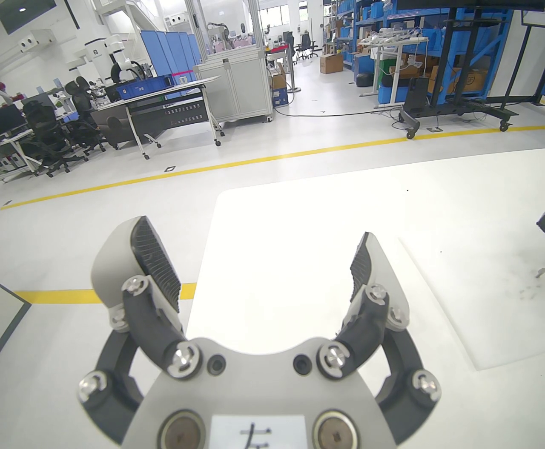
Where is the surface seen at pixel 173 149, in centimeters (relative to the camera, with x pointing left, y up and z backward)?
(130.2, 106.8, -285.8)

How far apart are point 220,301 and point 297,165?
188.6cm

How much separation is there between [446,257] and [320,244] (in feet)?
0.613

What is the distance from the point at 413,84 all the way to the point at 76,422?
11.516 feet

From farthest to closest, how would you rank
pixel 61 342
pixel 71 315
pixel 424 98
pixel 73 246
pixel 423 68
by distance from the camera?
pixel 423 68
pixel 424 98
pixel 73 246
pixel 71 315
pixel 61 342

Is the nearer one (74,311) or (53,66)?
(74,311)

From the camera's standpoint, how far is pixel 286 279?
0.316 m

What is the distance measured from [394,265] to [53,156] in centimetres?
488.8

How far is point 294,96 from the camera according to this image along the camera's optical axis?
13.053ft

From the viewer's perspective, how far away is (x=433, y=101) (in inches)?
81.47

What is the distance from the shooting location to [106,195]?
225.4cm

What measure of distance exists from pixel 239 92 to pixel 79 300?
3.097 metres

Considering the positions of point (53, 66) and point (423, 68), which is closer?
point (423, 68)

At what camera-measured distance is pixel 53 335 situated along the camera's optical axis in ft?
3.660

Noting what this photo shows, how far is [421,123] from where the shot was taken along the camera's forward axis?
7.211 feet

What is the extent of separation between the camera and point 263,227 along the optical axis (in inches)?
15.87

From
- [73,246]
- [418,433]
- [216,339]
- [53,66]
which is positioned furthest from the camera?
[53,66]

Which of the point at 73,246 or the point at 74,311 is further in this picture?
the point at 73,246

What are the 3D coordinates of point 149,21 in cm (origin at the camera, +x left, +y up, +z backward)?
(332.9, 586.8, -535.4)

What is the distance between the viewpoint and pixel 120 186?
233.1cm

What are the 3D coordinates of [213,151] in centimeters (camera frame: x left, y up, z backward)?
(66.0, 92.9, -258.0)

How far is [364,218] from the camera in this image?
0.374 meters

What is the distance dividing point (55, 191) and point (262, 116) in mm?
3239
